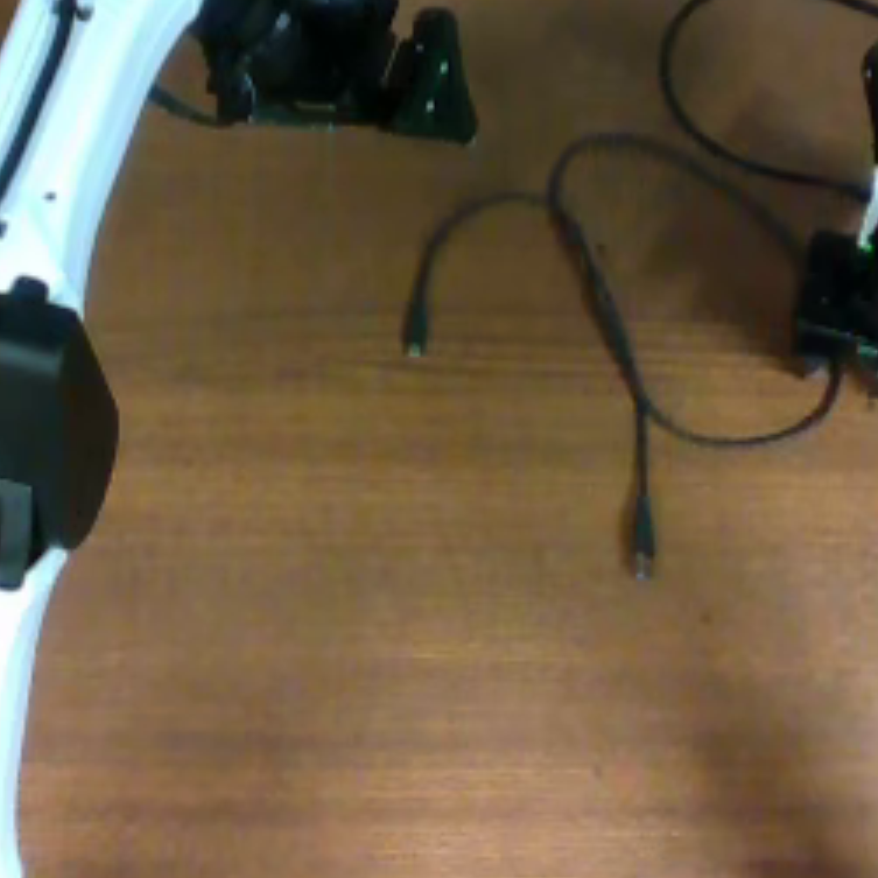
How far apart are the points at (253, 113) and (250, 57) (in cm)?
9.1
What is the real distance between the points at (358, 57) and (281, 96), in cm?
4.7
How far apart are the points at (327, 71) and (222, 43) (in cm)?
5.3
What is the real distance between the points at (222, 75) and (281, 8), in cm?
8.1
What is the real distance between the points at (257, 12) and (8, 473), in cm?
26.8
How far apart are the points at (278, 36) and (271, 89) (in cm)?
4.1
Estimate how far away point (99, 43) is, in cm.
60.2
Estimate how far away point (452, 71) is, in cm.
80.5
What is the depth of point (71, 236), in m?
0.581
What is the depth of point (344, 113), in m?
0.773
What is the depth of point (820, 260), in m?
0.872
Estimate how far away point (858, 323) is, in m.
0.852
